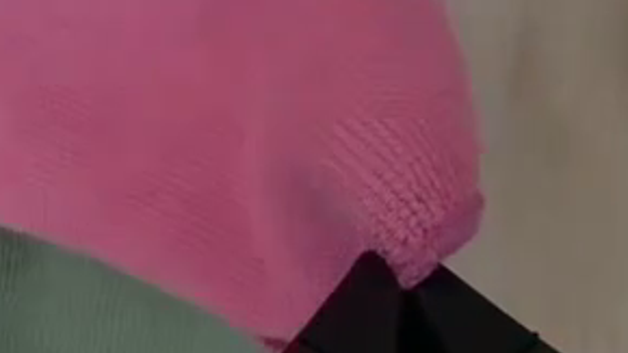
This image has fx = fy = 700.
**Question:** Give me the range from the camera to pixel x=109, y=96. Give it in cm. Roughly is fine. Return JSON.
**Answer:** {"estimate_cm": 16}

**Question:** Judging by depth only, is pixel x=200, y=328 nearer to the viewer than pixel x=228, y=76? Return JSON.
**Answer:** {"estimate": false}

**Question:** Quick check: how far is pixel x=252, y=215 from pixel x=358, y=237? Give it in cm. Roughly is fine. Return JSON.
**Answer:** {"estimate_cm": 4}

**Question:** how far between pixel x=200, y=328 and pixel x=109, y=96
Give it in cm. Roughly is fine. Return JSON.
**Answer:** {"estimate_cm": 6}

**Question:** Report the depth value at pixel x=252, y=215. Give it in cm. Roughly is fine. Return JSON.
**Answer:** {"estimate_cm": 15}

**Question:** Say the depth of pixel x=122, y=20. Give it in cm. Roughly is fine. Return JSON.
**Answer:** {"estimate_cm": 16}

